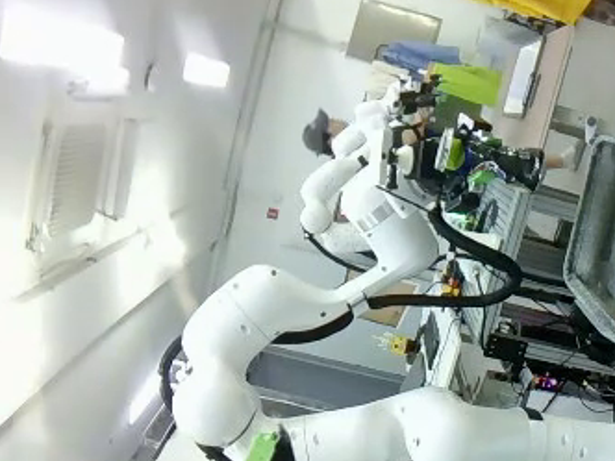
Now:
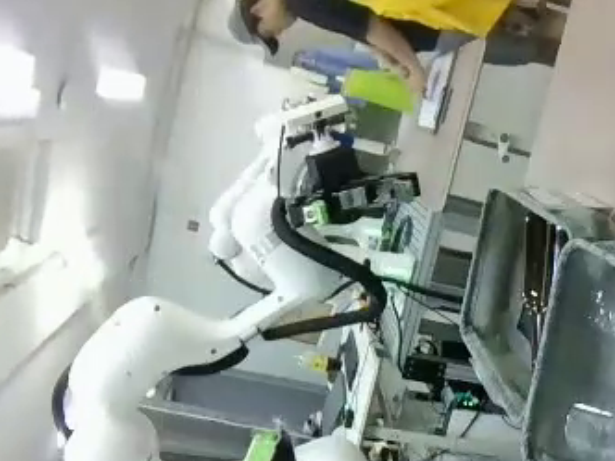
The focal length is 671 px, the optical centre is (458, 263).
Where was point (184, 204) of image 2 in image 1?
[265, 191]
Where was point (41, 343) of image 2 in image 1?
[122, 317]
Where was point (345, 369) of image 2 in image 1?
[425, 350]
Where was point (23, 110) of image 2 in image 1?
[111, 88]
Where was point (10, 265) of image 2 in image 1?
[93, 240]
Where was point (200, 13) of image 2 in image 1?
[283, 6]
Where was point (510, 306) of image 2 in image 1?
[611, 256]
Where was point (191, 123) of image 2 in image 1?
[274, 111]
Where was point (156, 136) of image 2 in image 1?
[239, 123]
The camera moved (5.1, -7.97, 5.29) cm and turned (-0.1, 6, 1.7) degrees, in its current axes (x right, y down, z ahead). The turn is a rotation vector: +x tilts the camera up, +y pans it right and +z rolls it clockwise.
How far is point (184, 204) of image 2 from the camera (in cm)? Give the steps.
In image 1: (265, 191)
Lens distortion: too large to triangulate
Depth ≈ 527.9 cm
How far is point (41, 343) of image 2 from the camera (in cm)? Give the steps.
In image 1: (122, 317)
Lens distortion: too large to triangulate
Depth ≈ 339.0 cm
